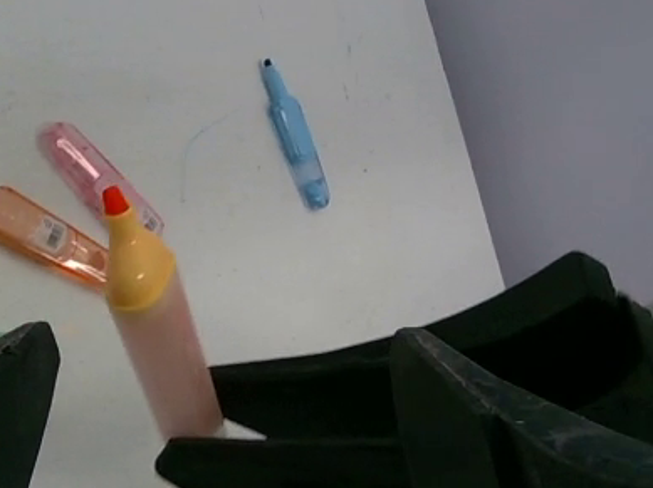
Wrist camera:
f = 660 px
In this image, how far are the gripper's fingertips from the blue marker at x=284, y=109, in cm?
35.8
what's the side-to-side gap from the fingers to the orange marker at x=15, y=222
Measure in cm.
10.8 to the left
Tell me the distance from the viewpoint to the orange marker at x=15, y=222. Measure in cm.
32.3
